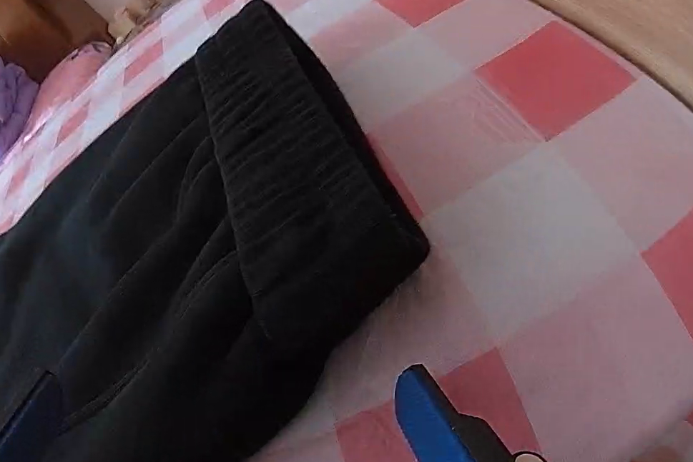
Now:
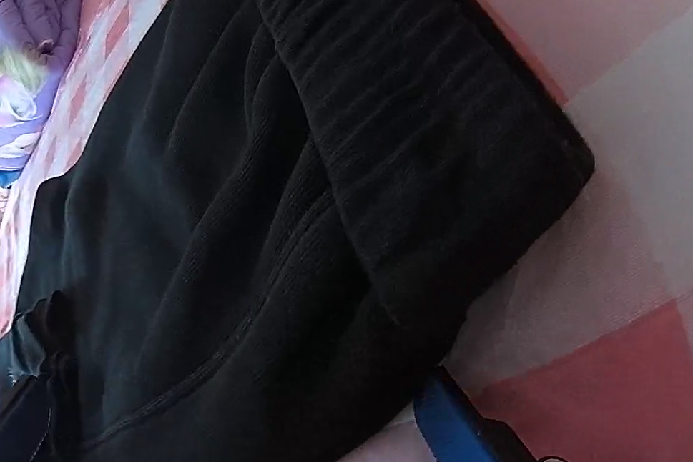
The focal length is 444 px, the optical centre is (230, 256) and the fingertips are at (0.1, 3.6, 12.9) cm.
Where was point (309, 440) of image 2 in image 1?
out of view
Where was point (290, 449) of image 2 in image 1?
out of view
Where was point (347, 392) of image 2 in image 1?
[226, 426]
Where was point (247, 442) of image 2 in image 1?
out of view
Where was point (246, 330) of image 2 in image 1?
[147, 360]
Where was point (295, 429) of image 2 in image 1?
[176, 460]
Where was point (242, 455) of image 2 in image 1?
out of view
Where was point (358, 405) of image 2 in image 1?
[234, 436]
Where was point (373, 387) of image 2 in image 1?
[249, 421]
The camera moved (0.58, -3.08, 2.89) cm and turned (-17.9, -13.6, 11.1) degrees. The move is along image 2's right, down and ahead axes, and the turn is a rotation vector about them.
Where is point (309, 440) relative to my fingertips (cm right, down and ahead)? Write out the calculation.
Same point in image 1: out of view, so can't triangulate
Depth by eye ≈ 12.4 cm
Right of the camera ≈ 2.4 cm
Down from the camera ≈ 5.6 cm
Offset = (right, down, depth) - fingertips = (2.4, 5.6, 12.4) - (0.1, 3.6, 12.9) = (2.3, 2.0, -0.5) cm
Is that point where the fingertips would close? maybe
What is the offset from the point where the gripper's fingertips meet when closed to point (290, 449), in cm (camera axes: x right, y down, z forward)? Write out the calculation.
Same point in image 1: out of view, so can't triangulate
Depth by eye ≈ 12.9 cm
Right of the camera ≈ 1.9 cm
Down from the camera ≈ 6.1 cm
Offset = (right, down, depth) - fingertips = (1.9, 6.1, 12.9) - (0.1, 3.6, 12.9) = (1.8, 2.5, 0.0) cm
Is that point where the fingertips would close? no
